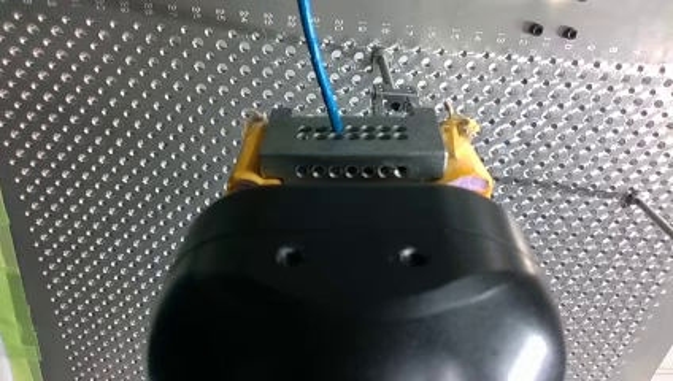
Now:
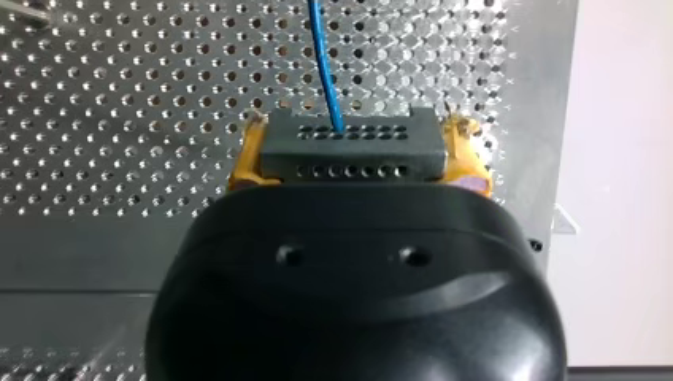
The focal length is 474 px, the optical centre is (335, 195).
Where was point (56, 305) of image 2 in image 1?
out of view
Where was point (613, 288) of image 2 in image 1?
out of view
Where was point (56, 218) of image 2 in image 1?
out of view
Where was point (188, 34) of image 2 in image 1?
out of view
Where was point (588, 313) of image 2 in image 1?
out of view
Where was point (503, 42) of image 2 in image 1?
out of view
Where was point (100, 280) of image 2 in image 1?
out of view
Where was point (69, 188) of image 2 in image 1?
out of view
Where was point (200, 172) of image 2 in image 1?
out of view
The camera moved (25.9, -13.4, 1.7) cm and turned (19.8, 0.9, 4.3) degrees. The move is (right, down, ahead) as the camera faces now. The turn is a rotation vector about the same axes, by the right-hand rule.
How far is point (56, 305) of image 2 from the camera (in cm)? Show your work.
Same point in image 1: out of view, so can't triangulate
Depth by eye ~ 40.8 cm
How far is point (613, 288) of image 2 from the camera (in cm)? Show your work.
Same point in image 1: out of view, so can't triangulate
Depth by eye ~ 45.1 cm
